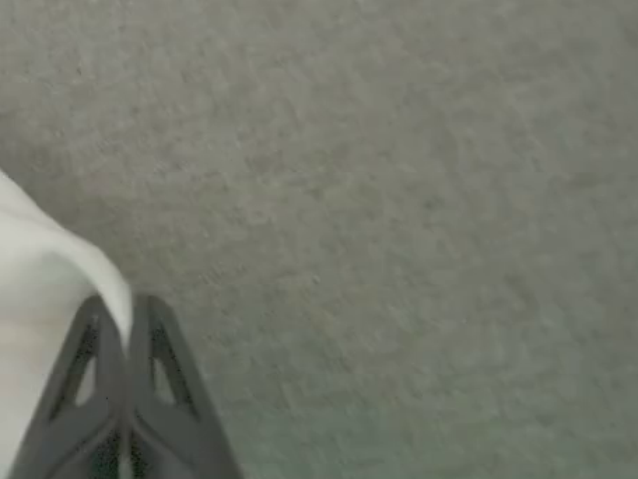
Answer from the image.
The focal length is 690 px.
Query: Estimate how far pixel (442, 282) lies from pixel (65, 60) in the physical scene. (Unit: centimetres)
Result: Approximately 9.4 centimetres.
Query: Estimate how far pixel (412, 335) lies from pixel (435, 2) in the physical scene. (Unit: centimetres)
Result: Approximately 6.7 centimetres.
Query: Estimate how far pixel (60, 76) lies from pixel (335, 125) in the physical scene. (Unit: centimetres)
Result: Approximately 6.3 centimetres.
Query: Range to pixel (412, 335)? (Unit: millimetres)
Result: I'd say 123 millimetres.
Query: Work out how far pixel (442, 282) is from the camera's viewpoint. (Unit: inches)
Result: Approximately 5.0 inches.
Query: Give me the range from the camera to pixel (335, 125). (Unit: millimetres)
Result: It's roughly 137 millimetres from the lens.
